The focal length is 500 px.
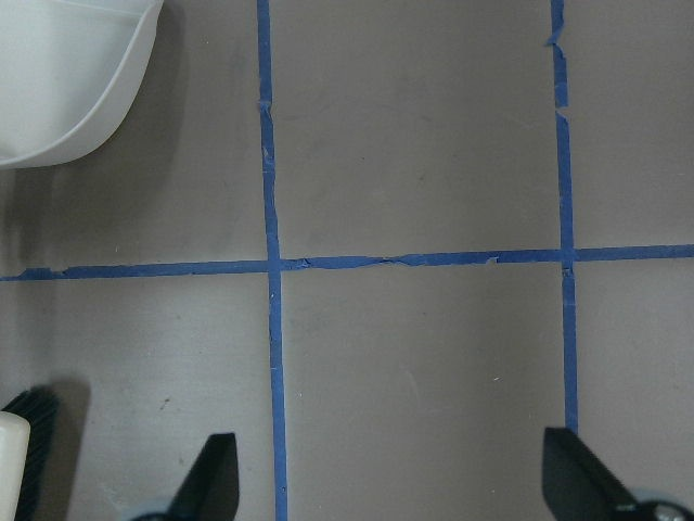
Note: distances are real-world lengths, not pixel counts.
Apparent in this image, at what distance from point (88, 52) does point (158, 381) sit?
278 millimetres

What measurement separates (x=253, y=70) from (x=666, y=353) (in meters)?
0.398

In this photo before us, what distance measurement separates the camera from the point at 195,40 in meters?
0.411

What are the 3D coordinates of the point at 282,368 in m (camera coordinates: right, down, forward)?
(-0.054, 0.088, 0.411)

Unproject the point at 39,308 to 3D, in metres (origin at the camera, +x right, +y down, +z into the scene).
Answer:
(-0.259, 0.040, 0.421)

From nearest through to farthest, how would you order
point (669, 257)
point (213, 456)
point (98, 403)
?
point (213, 456) < point (669, 257) < point (98, 403)

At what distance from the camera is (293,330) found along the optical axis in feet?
1.345

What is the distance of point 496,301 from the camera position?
1.316 ft

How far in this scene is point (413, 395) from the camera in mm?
405

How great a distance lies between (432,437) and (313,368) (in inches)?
4.33

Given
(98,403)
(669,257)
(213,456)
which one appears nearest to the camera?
(213,456)

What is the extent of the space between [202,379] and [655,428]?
36.4 centimetres

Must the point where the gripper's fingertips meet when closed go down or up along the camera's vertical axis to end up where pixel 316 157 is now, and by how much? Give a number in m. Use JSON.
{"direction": "up", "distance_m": 0.140}

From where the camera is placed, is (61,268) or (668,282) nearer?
(668,282)

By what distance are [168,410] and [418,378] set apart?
20.7cm

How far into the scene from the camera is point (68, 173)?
41.9 centimetres

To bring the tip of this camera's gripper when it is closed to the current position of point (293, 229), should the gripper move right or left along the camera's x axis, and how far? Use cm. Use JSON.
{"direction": "left", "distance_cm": 5.7}

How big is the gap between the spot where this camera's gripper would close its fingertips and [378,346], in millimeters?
247

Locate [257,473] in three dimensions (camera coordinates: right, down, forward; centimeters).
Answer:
(-7.5, 17.5, 41.3)

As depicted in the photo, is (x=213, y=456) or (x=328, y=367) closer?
(x=213, y=456)

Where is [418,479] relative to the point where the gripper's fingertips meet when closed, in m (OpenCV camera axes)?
(0.044, 0.118, 0.246)

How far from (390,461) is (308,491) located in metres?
0.072

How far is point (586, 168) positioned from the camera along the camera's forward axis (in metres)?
0.396

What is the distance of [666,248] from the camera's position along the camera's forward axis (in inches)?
15.50

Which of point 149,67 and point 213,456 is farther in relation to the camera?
point 149,67

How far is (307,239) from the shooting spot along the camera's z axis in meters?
0.408

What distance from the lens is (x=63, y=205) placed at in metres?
0.420
